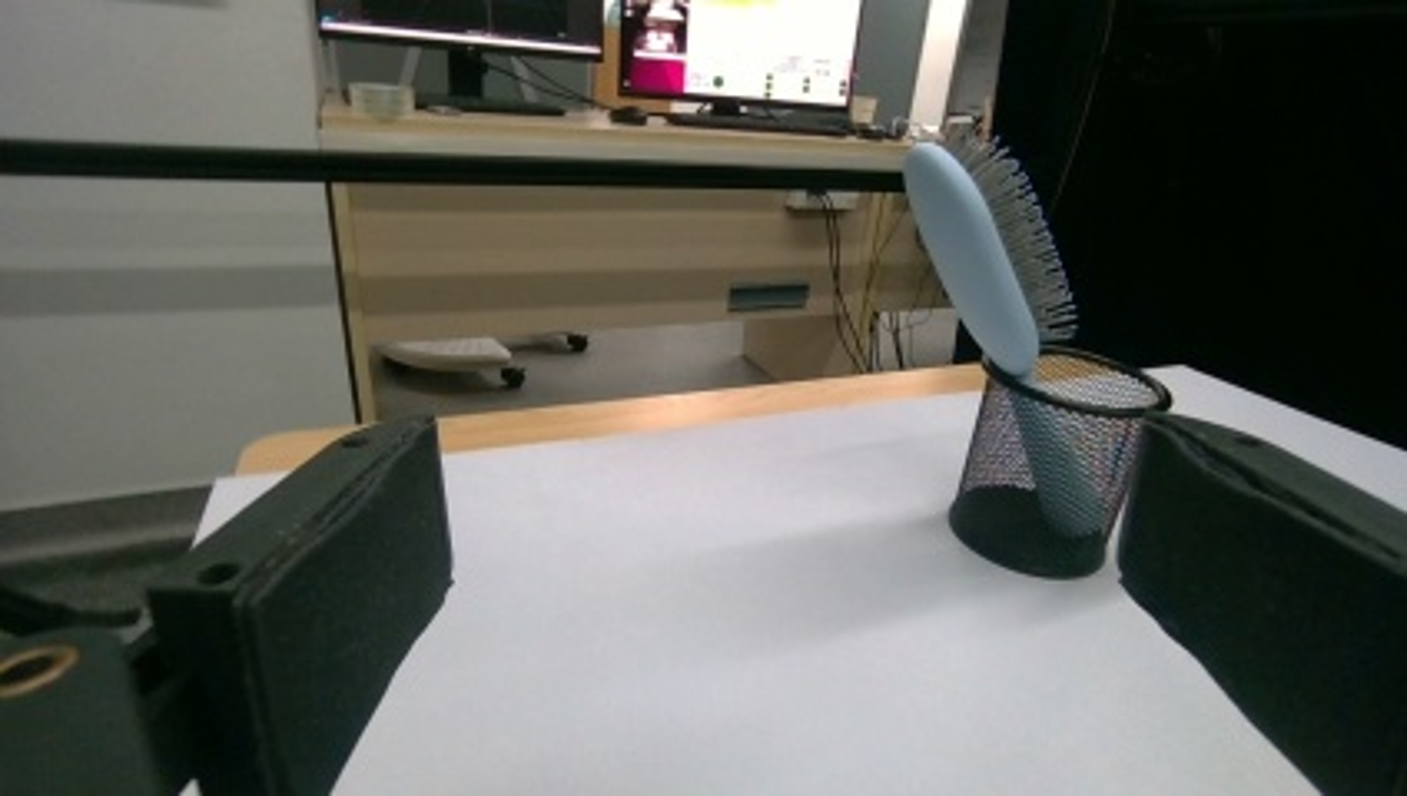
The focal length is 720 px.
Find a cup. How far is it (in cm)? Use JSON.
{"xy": [1056, 459], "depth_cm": 34.4}
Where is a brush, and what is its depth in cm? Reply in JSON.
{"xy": [983, 257], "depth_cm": 30.3}
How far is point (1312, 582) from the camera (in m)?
0.068
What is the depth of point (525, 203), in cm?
140.4
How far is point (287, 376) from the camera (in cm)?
133.0
